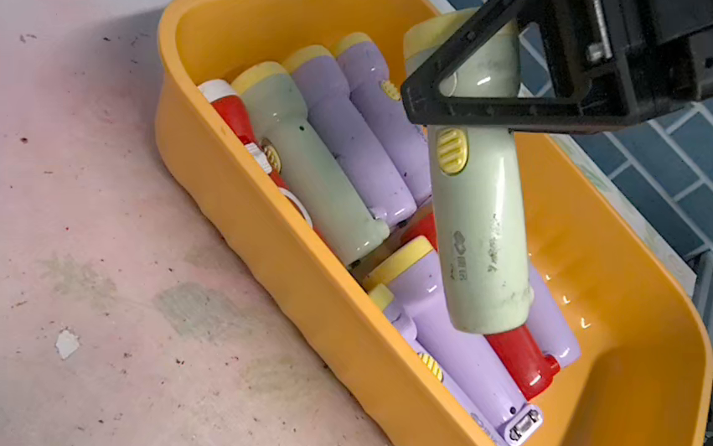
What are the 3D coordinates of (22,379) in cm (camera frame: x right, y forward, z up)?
(-13.7, 22.1, -6.0)

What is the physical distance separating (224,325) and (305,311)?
42mm

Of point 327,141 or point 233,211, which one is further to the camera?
point 327,141

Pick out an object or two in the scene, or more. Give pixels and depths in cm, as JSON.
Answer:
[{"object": "green flashlight", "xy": [479, 241], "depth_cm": 22.4}]

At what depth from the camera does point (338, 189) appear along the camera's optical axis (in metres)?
0.316

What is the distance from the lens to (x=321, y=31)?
1.325 feet

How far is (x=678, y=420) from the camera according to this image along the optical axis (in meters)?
0.339

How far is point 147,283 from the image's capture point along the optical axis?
27.2 cm

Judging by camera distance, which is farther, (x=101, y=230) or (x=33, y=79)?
(x=33, y=79)

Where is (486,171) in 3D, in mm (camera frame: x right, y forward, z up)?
(49, 218, 17)

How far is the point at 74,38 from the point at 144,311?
0.548 feet

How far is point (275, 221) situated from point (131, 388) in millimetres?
94

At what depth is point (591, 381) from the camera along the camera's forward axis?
1.364ft

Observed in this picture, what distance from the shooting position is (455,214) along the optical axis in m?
0.225

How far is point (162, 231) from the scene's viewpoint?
292mm

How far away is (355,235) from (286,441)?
106mm

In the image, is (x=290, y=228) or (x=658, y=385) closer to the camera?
(x=290, y=228)

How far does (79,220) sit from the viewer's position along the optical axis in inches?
10.70
